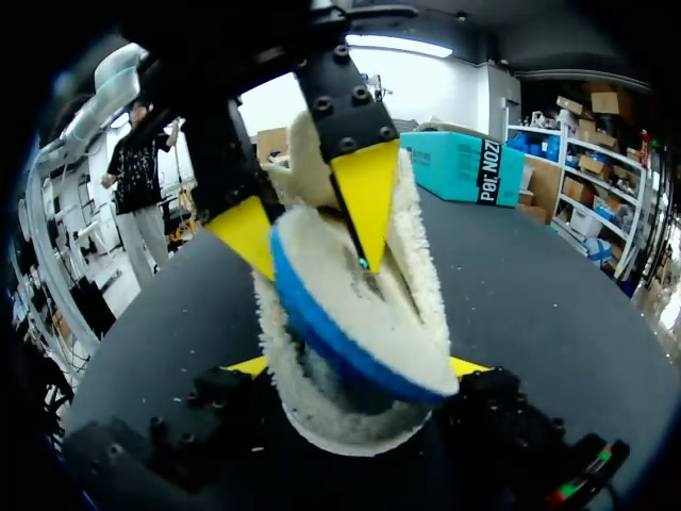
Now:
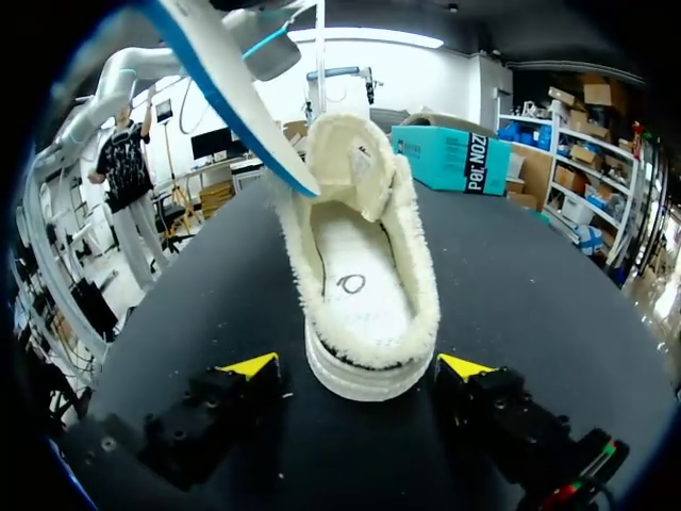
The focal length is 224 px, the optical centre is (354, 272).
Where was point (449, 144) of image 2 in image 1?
[462, 151]
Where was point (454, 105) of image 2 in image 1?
[463, 116]
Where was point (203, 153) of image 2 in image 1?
hidden
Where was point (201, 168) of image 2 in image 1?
hidden
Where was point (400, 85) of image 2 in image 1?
[409, 94]
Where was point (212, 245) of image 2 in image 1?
[203, 254]
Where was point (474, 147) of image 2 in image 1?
[487, 154]
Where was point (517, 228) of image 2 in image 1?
[534, 243]
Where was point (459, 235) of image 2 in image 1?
[474, 251]
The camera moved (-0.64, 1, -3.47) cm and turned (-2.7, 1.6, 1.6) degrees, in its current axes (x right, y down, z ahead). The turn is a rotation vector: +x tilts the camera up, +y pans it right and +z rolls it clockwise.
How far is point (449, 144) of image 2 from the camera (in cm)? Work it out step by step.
Match in image 1: (462, 151)
Lens distortion: too large to triangulate
Depth ≈ 38.5 cm
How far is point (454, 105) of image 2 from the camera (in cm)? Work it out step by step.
Match in image 1: (463, 116)
Lens distortion: too large to triangulate
Depth ≈ 273.3 cm
